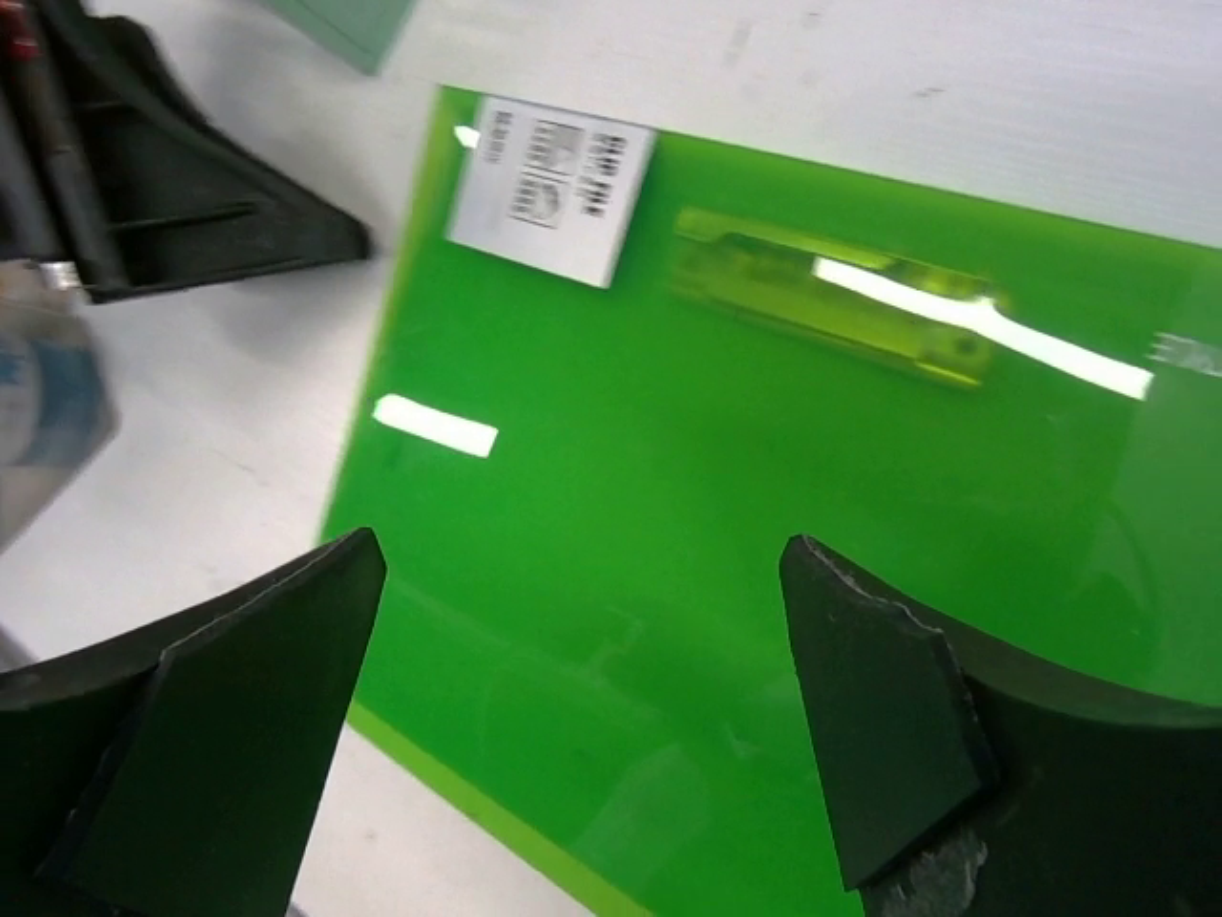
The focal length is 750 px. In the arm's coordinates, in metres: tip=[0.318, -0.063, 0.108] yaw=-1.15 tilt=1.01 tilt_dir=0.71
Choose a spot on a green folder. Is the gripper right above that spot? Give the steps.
Green folder: pixel (961, 390)
Where the gripper would land: (716, 541)
Offset right in the image: about 0.072 m
Offset up in the image: about 0.043 m
Image right, in the arm's axes = (cos(yaw), sin(yaw)) = (cos(-1.15), sin(-1.15)) = (0.408, -0.913)
Image up, in the arm's axes = (-sin(yaw), cos(yaw)) = (0.913, 0.408)
Move = offset right * image right + offset up * image up = 0.072 * (0.408, -0.913) + 0.043 * (0.913, 0.408) = (0.069, -0.048) m
New position = tip + move = (0.318, -0.063) + (0.069, -0.048) = (0.387, -0.111) m
Distance to move = sqrt(0.069^2 + (-0.048)^2) = 0.084 m
Lined up (within 0.02 m)? 0.084 >= 0.02, so no
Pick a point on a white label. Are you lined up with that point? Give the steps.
White label: pixel (548, 190)
Where the gripper would land: (716, 541)
Offset right in the image: about -0.058 m
Offset up in the image: about 0.121 m
Image right, in the arm's axes = (cos(yaw), sin(yaw)) = (cos(-1.15), sin(-1.15)) = (0.408, -0.913)
Image up, in the arm's axes = (-sin(yaw), cos(yaw)) = (0.913, 0.408)
Move = offset right * image right + offset up * image up = -0.058 * (0.408, -0.913) + 0.121 * (0.913, 0.408) = (0.087, 0.102) m
New position = tip + move = (0.318, -0.063) + (0.087, 0.102) = (0.405, 0.039) m
Distance to move = sqrt(0.087^2 + 0.102^2) = 0.134 m
Lined up (within 0.02 m)? 0.134 >= 0.02, so no
